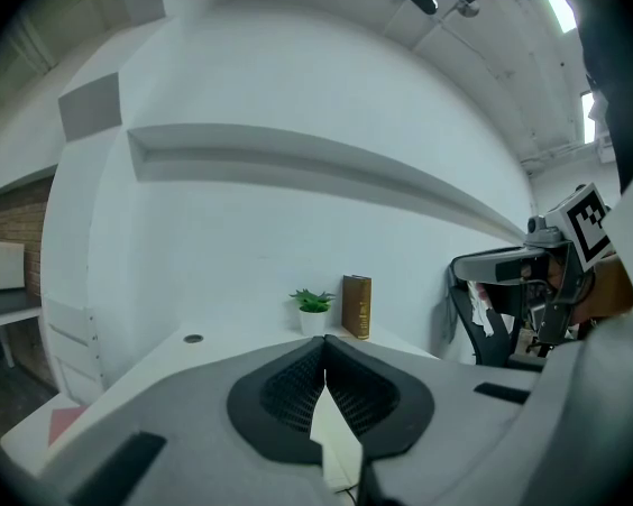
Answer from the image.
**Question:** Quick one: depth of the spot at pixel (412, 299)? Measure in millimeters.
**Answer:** roughly 824 millimeters

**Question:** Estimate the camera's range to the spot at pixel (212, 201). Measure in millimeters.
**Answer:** roughly 568 millimeters

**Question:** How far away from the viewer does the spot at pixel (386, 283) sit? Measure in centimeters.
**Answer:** roughly 77.5 centimeters

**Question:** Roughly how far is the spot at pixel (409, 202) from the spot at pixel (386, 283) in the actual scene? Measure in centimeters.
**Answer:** roughly 46.3 centimeters

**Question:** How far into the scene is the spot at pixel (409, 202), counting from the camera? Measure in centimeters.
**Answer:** roughly 84.4 centimeters

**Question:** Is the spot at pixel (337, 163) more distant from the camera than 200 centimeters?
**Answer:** no

